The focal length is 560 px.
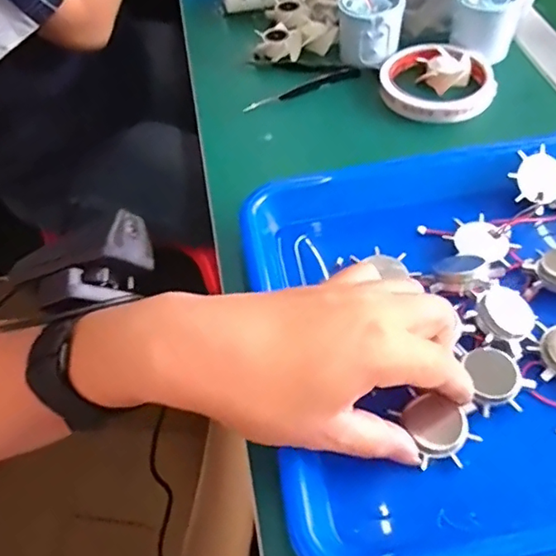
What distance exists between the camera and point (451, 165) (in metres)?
0.380

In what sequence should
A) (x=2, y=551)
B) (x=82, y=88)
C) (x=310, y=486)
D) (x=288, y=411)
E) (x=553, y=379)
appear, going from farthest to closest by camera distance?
(x=2, y=551) → (x=82, y=88) → (x=553, y=379) → (x=310, y=486) → (x=288, y=411)

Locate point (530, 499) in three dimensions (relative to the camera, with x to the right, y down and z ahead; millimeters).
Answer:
(121, 106, 266)

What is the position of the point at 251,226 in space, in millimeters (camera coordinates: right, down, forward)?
(-18, -35, 380)

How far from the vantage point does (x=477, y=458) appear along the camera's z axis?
28.0 cm

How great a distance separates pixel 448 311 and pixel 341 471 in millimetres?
92

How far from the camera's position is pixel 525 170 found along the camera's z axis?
1.216 ft

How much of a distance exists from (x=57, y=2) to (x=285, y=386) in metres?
0.491

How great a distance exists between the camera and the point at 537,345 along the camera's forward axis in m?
0.308

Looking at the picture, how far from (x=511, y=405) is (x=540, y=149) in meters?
0.182

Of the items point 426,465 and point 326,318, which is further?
point 426,465

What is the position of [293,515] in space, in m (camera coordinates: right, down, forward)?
(0.007, 0.107, 0.251)

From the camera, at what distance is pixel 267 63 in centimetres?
51.3

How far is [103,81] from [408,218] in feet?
1.528

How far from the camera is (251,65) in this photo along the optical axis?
51.6 cm

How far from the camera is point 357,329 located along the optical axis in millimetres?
228

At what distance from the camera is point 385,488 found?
26.9 centimetres

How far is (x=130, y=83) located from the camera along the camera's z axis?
0.714 meters

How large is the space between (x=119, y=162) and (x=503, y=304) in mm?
557

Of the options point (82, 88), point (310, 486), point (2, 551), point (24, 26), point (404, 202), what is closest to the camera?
point (310, 486)

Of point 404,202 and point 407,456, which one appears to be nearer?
point 407,456

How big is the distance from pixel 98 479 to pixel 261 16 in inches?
32.19
